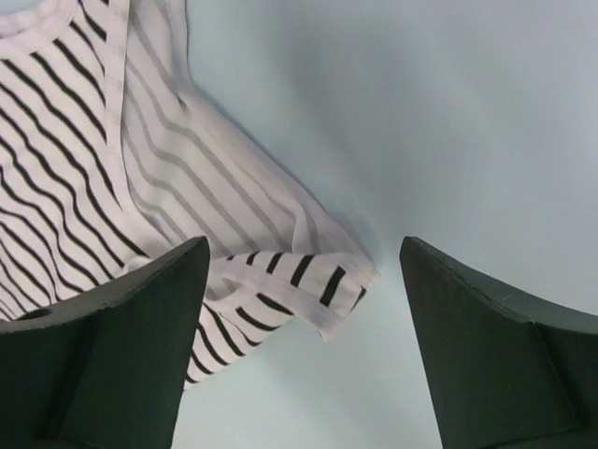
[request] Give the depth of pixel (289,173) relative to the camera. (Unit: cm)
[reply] 21.1 cm
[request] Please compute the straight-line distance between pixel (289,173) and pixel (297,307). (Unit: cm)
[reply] 7.9 cm
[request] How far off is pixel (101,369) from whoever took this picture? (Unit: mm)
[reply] 60 mm
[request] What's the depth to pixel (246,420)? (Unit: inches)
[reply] 11.6 in
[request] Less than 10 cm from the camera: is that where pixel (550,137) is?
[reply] no
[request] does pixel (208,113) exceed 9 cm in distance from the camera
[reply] yes
